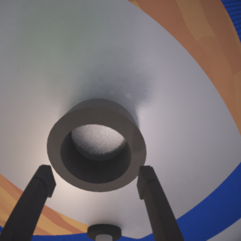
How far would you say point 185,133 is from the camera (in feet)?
0.619

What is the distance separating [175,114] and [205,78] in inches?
2.78

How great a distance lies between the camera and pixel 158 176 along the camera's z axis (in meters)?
0.212

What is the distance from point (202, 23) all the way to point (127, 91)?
6.09 inches

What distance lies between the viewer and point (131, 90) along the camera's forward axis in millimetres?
163

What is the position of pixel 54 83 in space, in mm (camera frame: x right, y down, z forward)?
(-83, -48, 153)

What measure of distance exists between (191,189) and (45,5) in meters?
0.406

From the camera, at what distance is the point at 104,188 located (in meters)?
0.151

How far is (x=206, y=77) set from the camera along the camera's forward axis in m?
0.163

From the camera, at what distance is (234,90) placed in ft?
0.562

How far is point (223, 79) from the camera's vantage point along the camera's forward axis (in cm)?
16.5

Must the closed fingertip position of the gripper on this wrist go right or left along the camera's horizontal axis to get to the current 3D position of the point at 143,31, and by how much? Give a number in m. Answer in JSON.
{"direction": "right", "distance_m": 0.049}

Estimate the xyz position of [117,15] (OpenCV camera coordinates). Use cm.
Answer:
(-0.1, -12.8, 13.1)

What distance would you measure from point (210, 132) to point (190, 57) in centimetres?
12.3

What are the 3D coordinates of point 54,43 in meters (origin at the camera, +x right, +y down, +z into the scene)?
(-0.080, -0.097, 0.136)

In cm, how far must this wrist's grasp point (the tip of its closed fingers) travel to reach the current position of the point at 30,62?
16.1

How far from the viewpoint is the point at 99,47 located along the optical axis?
0.143 metres

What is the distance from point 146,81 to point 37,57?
145 millimetres

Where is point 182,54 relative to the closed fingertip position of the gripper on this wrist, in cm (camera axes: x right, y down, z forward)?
(10.1, -13.1, 5.3)

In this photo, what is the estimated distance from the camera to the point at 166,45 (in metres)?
0.147

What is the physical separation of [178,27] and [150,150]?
0.584 feet
